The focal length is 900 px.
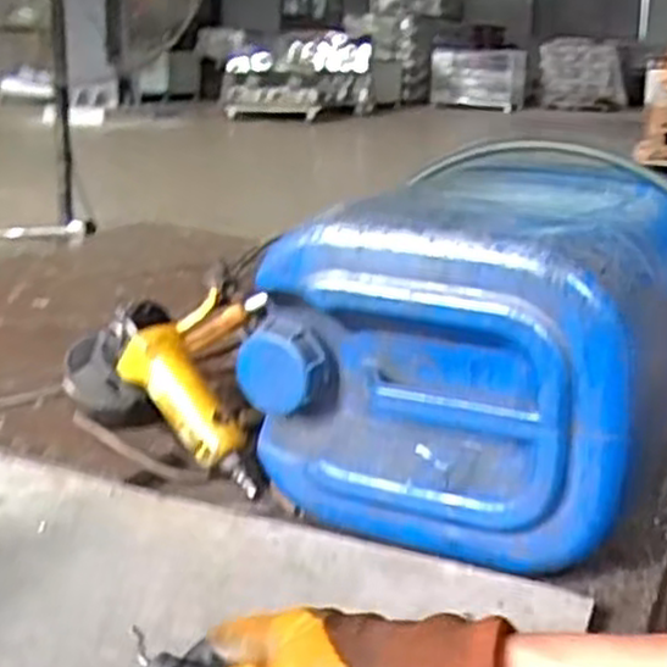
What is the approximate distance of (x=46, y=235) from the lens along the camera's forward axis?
1614 mm

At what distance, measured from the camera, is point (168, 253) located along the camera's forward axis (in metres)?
1.574

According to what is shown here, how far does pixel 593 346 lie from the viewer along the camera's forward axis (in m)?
0.563

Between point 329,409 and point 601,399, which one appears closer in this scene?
point 601,399

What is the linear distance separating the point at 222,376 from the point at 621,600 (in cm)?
49.4

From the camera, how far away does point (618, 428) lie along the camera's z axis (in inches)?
22.80

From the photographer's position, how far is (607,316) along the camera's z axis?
0.561m

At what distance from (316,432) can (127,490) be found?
159 millimetres

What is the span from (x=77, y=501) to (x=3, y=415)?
186mm

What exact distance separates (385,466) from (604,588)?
16.8 centimetres

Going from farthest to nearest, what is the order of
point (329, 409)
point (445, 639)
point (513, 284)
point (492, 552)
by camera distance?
point (329, 409), point (492, 552), point (513, 284), point (445, 639)

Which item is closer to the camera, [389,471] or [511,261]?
[511,261]

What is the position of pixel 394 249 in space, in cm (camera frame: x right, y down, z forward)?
(4.2, -5.7, 60.8)

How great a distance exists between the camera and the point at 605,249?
0.585 metres

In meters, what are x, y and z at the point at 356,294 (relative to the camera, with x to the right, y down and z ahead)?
(0.016, -0.027, 0.615)

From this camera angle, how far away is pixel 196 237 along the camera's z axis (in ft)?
5.215

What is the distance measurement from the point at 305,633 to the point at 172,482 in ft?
1.404

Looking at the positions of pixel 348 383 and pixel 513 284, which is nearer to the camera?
pixel 513 284

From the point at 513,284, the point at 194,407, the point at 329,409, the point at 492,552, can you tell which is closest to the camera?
the point at 513,284

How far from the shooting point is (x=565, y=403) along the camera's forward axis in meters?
0.568

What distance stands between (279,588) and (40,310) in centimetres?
70.1

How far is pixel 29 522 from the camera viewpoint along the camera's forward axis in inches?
27.00

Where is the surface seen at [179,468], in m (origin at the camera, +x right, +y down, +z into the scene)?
(-0.125, 0.109, 0.772)
